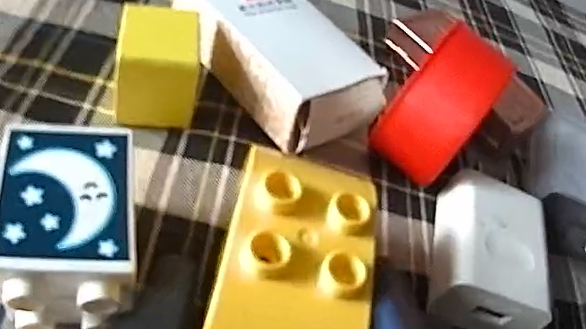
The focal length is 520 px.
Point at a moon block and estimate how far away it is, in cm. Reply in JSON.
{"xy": [61, 211], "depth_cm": 10.2}
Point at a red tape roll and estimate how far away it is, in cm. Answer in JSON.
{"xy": [440, 106], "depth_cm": 14.8}
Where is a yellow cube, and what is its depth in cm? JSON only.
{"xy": [156, 78], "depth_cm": 14.9}
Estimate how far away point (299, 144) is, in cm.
16.2
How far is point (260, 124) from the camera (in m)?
0.169
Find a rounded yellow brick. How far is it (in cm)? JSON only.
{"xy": [287, 283], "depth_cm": 9.8}
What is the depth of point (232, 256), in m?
0.099
